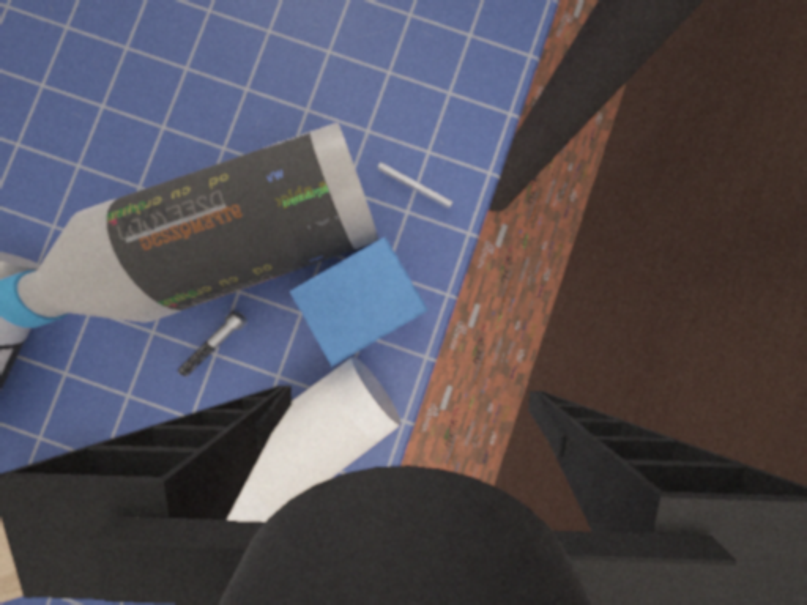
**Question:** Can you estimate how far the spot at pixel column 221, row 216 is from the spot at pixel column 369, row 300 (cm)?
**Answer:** Around 8.0 cm.

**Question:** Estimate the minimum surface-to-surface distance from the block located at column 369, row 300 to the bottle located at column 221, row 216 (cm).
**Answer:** Around 0.6 cm.

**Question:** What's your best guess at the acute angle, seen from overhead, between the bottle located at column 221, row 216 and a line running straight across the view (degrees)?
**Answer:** Around 20°.

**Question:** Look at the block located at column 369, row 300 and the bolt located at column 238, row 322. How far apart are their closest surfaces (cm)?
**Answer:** Around 4.6 cm.

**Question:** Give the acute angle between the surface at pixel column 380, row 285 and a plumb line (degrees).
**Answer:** Around 90°.

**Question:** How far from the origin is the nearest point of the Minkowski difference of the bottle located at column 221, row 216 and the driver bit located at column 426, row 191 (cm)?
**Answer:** Around 1.6 cm.

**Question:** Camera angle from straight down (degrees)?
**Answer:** Around 3°.

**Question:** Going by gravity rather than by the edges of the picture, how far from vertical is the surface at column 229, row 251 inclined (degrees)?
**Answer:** Around 51°.

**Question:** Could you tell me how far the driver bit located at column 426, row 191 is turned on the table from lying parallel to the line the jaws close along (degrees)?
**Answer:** Around 28°.

